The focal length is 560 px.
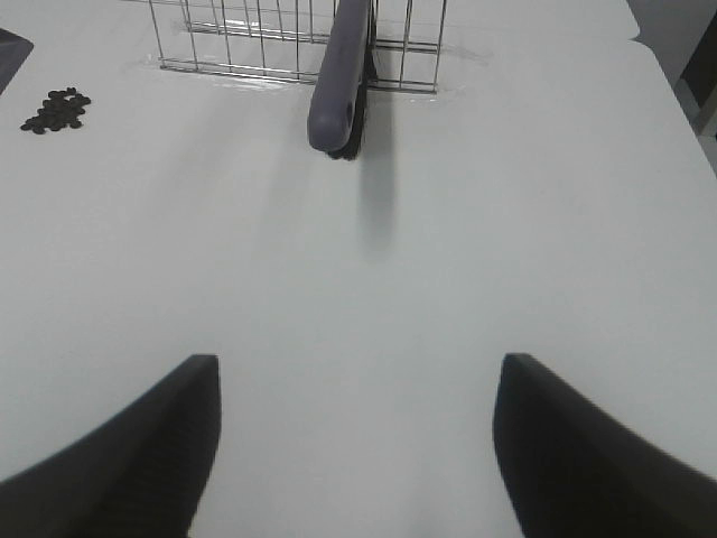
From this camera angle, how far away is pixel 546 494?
0.096 m

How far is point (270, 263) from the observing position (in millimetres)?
431

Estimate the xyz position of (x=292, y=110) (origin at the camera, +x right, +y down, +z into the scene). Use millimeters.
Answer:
(-65, -138, 557)

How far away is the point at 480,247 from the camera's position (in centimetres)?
45.2

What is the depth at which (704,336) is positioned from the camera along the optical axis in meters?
0.406

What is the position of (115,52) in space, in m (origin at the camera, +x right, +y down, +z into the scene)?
(-0.259, -0.211, 0.603)

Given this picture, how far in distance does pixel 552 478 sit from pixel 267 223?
1.262 feet

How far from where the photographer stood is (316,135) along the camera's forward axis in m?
0.347

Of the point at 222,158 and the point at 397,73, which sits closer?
the point at 222,158

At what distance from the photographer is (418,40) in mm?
650

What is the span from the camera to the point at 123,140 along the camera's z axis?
0.515 m

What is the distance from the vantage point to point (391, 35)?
0.655 metres

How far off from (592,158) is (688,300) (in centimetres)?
16.3

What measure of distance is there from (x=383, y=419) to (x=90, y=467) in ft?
0.971

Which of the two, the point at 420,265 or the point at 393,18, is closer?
the point at 420,265

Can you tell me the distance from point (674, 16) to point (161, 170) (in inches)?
55.17

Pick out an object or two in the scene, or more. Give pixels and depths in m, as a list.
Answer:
- brush (342, 79): 0.368 m

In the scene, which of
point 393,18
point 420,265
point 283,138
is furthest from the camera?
point 393,18
